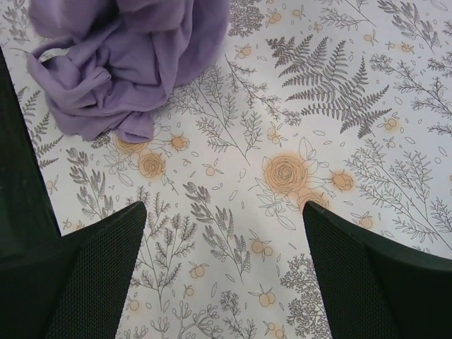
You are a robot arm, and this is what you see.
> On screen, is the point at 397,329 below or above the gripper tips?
below
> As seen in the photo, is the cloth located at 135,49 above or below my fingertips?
above
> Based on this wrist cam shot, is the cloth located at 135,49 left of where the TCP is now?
yes
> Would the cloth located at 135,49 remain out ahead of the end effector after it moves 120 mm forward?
yes
